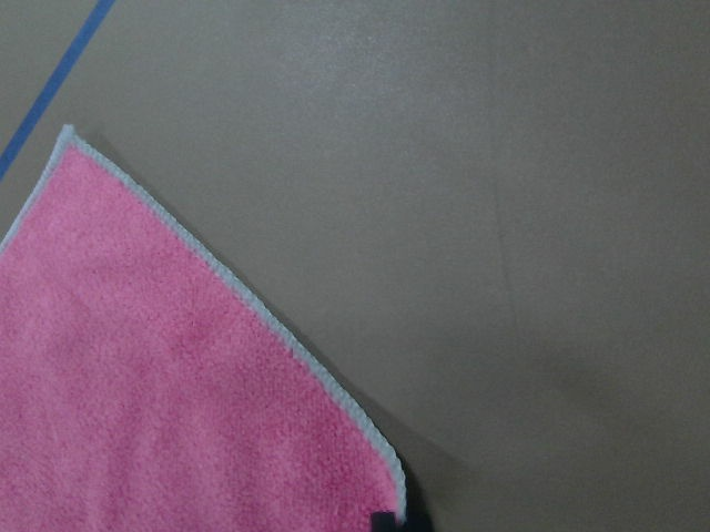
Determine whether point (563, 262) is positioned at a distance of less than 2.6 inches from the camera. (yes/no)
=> no
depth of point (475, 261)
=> 6.8 inches
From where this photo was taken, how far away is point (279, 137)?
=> 8.2 inches
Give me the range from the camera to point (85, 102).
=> 9.9 inches
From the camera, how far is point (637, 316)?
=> 6.0 inches
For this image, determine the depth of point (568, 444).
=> 6.1 inches
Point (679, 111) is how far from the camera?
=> 6.1 inches
